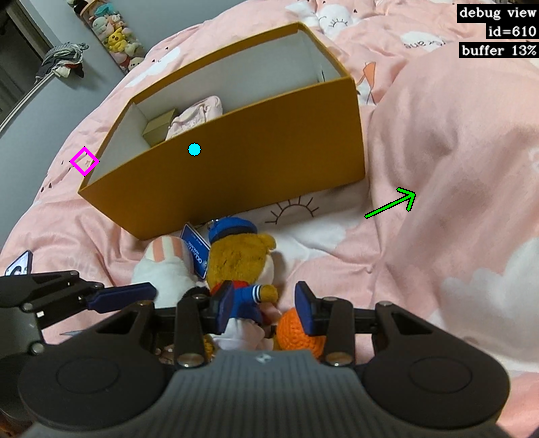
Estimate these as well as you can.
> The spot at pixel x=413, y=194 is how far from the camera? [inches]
6.9 inches.
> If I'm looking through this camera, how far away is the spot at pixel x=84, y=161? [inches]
18.3 inches.
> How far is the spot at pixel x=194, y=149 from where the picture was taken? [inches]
7.8 inches.
